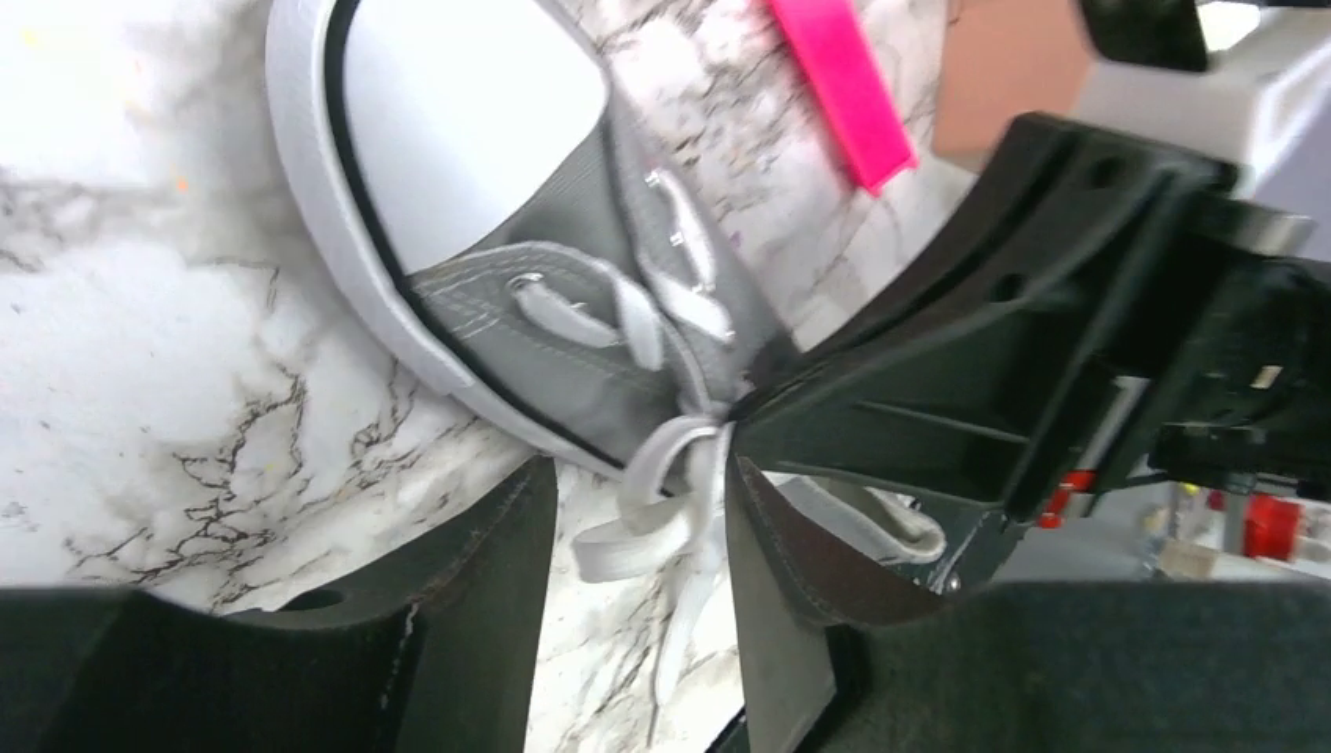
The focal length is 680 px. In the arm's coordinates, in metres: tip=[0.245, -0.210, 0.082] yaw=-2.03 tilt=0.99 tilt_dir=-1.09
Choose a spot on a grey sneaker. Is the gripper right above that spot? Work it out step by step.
Grey sneaker: pixel (539, 270)
Where the gripper would land: (524, 436)
Gap right in the picture ~ -0.009 m, ignoring height (the point only appears right of the landing spot because of the viewpoint)
Gap up in the picture ~ 0.043 m
Picture right, in the arm's axes = (cos(yaw), sin(yaw)) = (cos(-2.03), sin(-2.03)) = (-0.443, -0.896)
Picture up, in the arm's axes = (-sin(yaw), cos(yaw)) = (0.896, -0.443)
Move = gap right * picture right + gap up * picture up = -0.009 * (-0.443, -0.896) + 0.043 * (0.896, -0.443) = (0.043, -0.011) m
New position = tip + move = (0.245, -0.210) + (0.043, -0.011) = (0.288, -0.221) m
Distance to move = sqrt(0.043**2 + (-0.011)**2) = 0.044 m
Lined up (within 0.02 m)? 0.044 >= 0.02, so no
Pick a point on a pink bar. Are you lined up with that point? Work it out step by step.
Pink bar: pixel (829, 46)
Where the gripper would land: (524, 436)
Gap right in the picture ~ 0.135 m
Gap up in the picture ~ 0.131 m
Picture right, in the arm's axes = (cos(yaw), sin(yaw)) = (cos(-2.03), sin(-2.03)) = (-0.443, -0.896)
Picture up, in the arm's axes = (-sin(yaw), cos(yaw)) = (0.896, -0.443)
Move = gap right * picture right + gap up * picture up = 0.135 * (-0.443, -0.896) + 0.131 * (0.896, -0.443) = (0.058, -0.179) m
New position = tip + move = (0.245, -0.210) + (0.058, -0.179) = (0.303, -0.389) m
Distance to move = sqrt(0.058**2 + (-0.179)**2) = 0.188 m
Lined up (within 0.02 m)? 0.188 >= 0.02, so no
